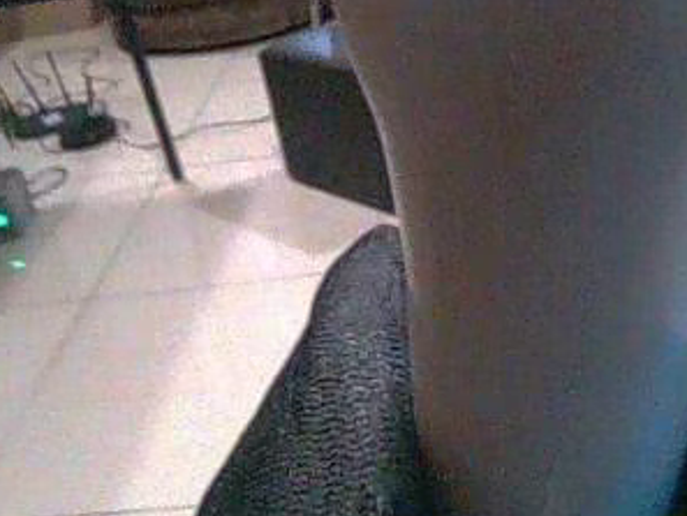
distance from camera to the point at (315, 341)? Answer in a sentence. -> From the lens, the point at (315, 341) is about 0.070 m away.
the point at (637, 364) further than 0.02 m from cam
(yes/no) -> yes
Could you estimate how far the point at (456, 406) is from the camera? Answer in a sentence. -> In this image, the depth of the point at (456, 406) is roughly 0.060 m.
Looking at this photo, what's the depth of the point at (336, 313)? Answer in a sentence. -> The point at (336, 313) has a depth from the camera of 0.072 m.
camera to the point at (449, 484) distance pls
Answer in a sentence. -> As far as I can tell, the point at (449, 484) is 0.064 m from the camera.
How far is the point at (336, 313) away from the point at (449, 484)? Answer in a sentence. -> distance from the point at (336, 313) to the point at (449, 484) is roughly 0.015 m
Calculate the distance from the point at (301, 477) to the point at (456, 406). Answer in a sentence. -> distance from the point at (301, 477) to the point at (456, 406) is roughly 0.011 m
